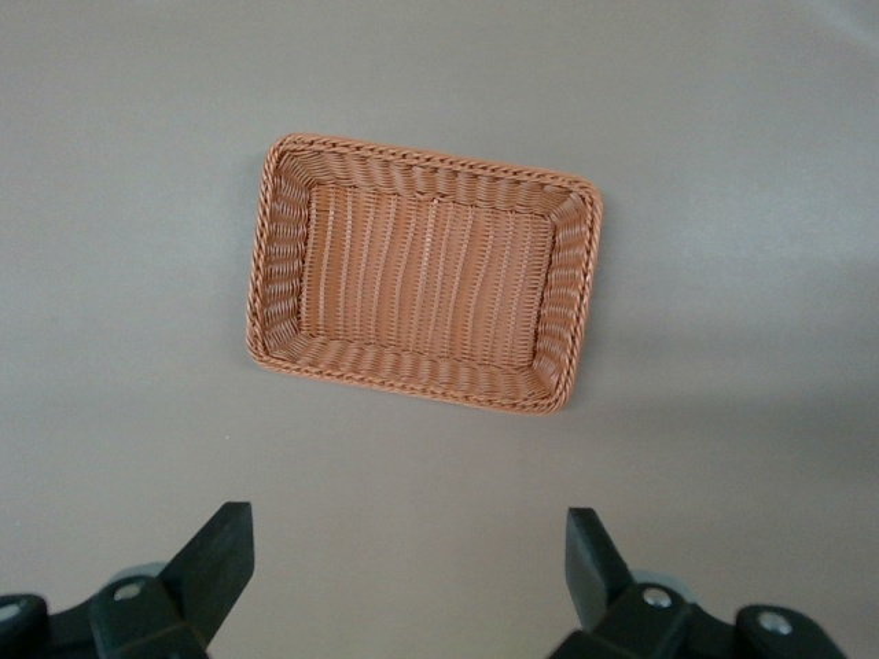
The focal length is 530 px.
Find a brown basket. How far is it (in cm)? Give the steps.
Position in the image: (422, 273)
Opposite edges: (255, 247), (587, 300)
Span in pixels = √((587 - 255)² + (300 - 247)²) = 336 px
Actual span ≈ 34.4 cm
Depth = focal length × actual span / span in pixels = 530 × 34.4 / 336 = 54.3 cm
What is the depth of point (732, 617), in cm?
62.2
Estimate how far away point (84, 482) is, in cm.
64.4
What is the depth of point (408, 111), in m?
0.581
